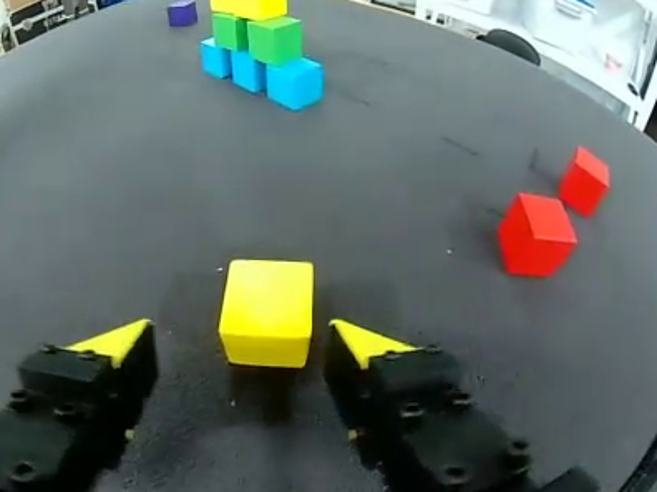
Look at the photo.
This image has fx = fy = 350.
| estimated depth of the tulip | can't see any tulip |
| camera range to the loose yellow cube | 109 mm |
